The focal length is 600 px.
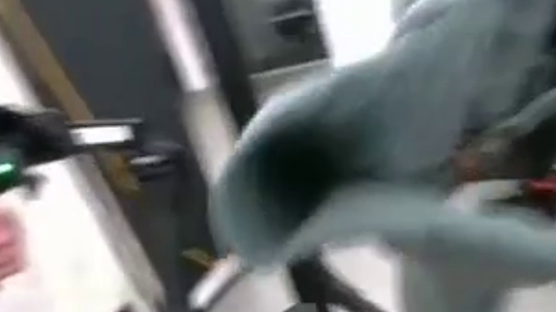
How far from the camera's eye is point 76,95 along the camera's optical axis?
114.96 inches

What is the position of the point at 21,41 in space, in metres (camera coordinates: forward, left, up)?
(2.737, 1.020, 0.452)

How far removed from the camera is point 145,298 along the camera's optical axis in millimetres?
3066

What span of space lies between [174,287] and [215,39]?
381 mm

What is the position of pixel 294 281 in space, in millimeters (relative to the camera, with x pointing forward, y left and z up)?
(737, -22, -156)

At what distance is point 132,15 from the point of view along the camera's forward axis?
130.84 inches

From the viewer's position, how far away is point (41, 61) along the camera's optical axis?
9.196ft

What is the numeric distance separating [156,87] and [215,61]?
2.79 metres

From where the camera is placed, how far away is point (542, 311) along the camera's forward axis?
6.970 feet

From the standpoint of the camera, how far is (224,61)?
66.1cm

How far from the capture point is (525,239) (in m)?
0.14

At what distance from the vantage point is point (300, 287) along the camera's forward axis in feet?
2.42

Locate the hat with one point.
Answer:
(427,109)
